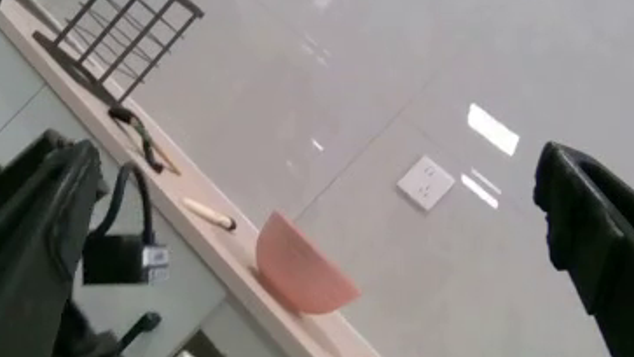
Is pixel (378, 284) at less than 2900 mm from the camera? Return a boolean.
True
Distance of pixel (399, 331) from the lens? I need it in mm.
1113 mm
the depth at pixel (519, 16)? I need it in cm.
124.5 cm
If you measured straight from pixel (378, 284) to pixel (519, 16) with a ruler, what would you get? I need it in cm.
64.7 cm
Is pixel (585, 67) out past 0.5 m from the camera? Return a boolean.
True
